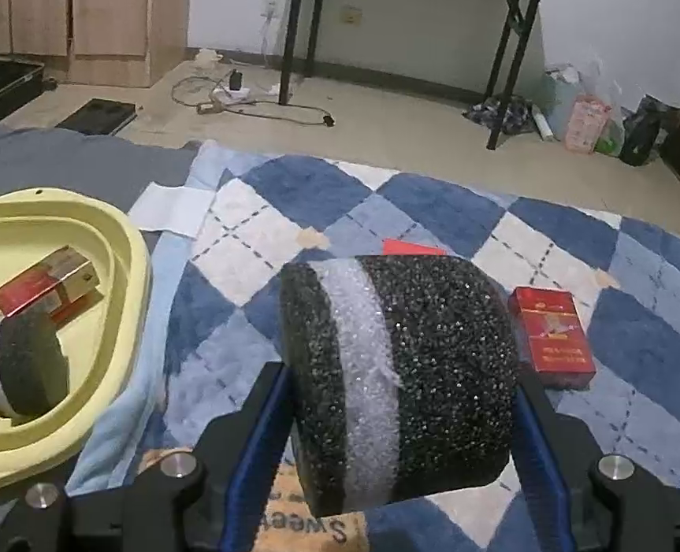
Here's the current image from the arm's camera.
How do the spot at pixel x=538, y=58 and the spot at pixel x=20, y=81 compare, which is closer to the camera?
The spot at pixel x=20, y=81
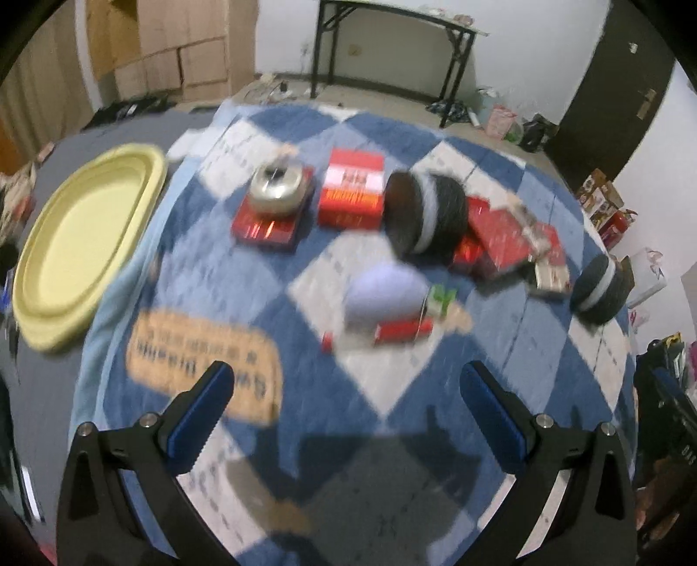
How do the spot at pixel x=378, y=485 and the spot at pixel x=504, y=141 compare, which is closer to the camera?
The spot at pixel x=378, y=485
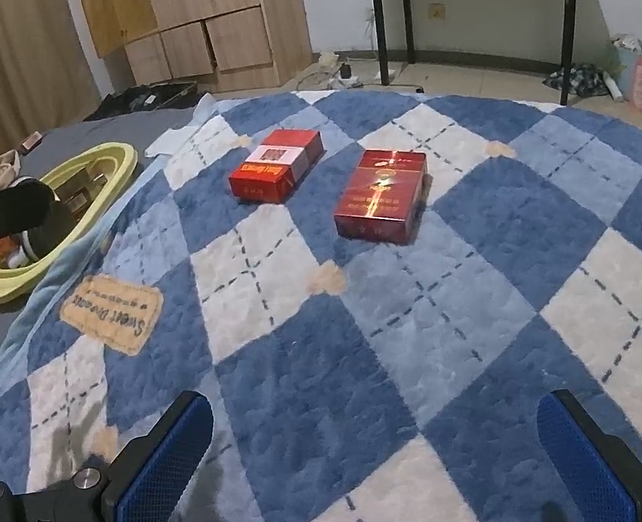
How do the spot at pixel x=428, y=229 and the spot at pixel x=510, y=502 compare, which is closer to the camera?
The spot at pixel x=510, y=502
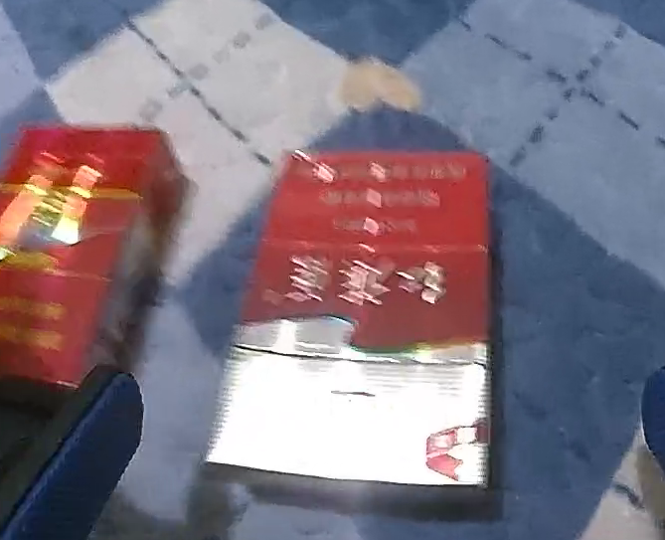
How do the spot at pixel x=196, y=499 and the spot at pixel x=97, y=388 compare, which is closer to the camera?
The spot at pixel x=97, y=388
